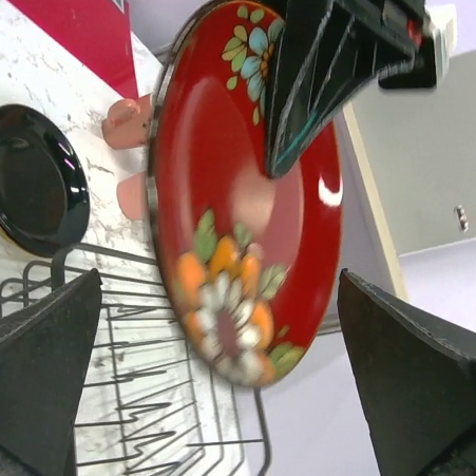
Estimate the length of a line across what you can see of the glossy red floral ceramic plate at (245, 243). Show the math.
Real size: about 14.7 cm
Edge pixels: (244, 0), (244, 384)
Size in pixels = 384 - 0 = 384 px
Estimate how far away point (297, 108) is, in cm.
19.1
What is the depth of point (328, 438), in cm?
76.3
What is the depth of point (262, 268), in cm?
19.0
